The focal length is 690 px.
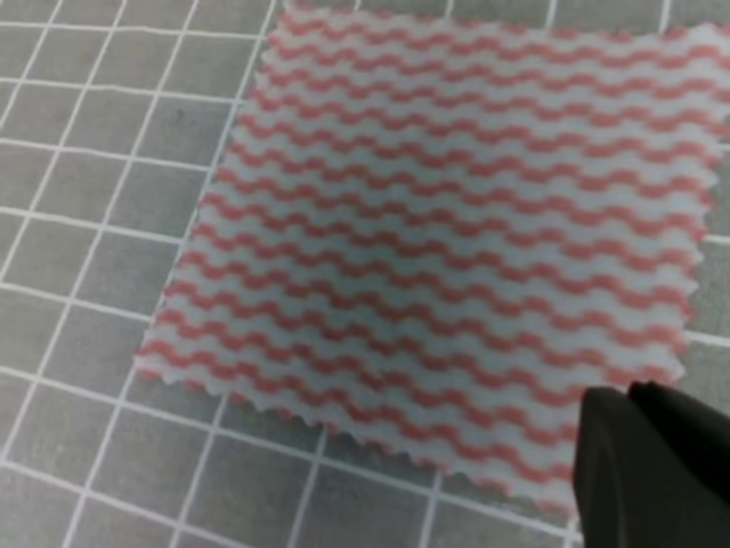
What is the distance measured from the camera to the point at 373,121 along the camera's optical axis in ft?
1.039

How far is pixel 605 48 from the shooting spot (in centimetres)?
29.8

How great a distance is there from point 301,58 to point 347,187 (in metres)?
0.079

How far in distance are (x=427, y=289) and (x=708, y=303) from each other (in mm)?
102

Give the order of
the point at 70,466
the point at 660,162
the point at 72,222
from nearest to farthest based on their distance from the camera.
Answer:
the point at 660,162, the point at 70,466, the point at 72,222

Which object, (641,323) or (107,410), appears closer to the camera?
(641,323)

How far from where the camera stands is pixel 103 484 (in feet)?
0.959

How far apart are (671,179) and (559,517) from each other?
5.29 inches

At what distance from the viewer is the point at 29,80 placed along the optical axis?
1.289 feet

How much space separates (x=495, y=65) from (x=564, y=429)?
16.2 centimetres

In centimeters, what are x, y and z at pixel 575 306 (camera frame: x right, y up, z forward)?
(8.4, -0.5, 26.3)

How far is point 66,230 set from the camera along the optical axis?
0.347 m

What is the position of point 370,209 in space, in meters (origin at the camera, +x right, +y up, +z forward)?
(0.007, 0.037, 0.302)

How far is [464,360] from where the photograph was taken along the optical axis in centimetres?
26.7

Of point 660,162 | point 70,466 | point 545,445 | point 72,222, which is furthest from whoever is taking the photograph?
point 72,222

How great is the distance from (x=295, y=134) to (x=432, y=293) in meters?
0.106

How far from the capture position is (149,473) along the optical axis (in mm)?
288

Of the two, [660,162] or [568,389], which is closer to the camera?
[568,389]

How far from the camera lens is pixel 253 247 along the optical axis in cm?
31.1

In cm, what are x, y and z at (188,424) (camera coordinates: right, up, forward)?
(-6.9, -5.4, 29.1)

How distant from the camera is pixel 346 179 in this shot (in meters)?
0.310

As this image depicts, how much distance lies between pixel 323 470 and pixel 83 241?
0.169 meters

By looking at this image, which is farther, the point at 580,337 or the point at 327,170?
the point at 327,170
